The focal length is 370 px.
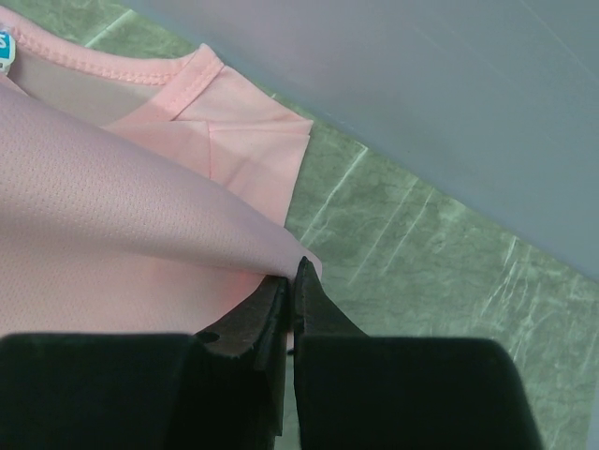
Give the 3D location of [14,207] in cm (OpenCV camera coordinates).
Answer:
(-8.4, -0.4, 10.5)

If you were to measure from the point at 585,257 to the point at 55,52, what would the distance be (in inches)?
15.85

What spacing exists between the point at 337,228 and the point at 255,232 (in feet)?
0.323

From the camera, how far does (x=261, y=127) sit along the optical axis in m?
0.205

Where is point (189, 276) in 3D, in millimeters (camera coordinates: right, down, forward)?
(-55, 25, 174)

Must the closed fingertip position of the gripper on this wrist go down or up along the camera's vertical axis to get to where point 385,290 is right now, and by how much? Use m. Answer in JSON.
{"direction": "down", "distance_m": 0.026}

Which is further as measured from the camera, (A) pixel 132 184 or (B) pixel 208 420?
(A) pixel 132 184

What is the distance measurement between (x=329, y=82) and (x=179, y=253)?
0.124 metres

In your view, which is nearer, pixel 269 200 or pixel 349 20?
pixel 349 20

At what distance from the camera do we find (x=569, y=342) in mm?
336

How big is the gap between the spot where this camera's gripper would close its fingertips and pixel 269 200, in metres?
0.067

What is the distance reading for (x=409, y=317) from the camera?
0.252m

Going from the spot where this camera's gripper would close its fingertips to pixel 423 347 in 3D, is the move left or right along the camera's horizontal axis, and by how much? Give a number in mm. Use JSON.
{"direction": "right", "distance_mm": 16}

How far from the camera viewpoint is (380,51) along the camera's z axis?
0.175 metres

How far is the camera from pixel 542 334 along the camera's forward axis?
0.318 meters

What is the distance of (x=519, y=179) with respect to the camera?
240mm

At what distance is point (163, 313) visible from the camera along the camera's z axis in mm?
168

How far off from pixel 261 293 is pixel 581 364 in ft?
1.245

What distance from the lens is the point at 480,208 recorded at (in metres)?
0.281

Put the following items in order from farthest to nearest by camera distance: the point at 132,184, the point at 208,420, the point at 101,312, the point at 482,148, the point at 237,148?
the point at 482,148 → the point at 237,148 → the point at 101,312 → the point at 132,184 → the point at 208,420

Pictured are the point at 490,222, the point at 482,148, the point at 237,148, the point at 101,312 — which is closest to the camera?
the point at 101,312

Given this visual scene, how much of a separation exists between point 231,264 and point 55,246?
0.067 m

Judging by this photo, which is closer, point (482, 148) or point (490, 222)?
point (482, 148)

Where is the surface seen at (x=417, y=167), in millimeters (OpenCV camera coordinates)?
(76, -38, 251)

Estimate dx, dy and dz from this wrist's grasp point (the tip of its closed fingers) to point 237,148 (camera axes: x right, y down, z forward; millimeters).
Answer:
(-32, -59, 49)

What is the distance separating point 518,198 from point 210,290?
21.8 cm

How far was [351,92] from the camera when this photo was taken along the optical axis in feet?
0.664
